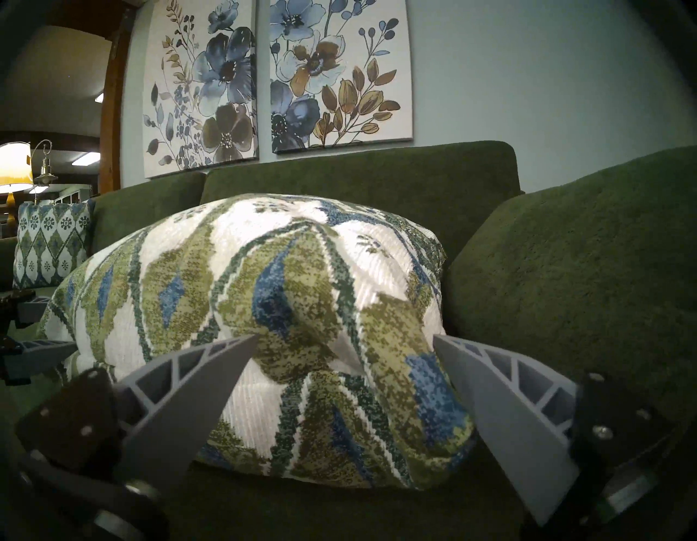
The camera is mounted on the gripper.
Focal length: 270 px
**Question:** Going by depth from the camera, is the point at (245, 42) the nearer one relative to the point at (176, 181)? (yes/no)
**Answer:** No

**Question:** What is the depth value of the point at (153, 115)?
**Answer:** 52.0 inches

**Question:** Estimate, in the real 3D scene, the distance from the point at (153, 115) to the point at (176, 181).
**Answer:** 32.4 inches

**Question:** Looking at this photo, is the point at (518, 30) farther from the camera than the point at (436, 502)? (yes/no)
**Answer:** Yes

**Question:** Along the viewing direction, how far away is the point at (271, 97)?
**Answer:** 43.6 inches

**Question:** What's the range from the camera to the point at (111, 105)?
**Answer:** 55.3 inches

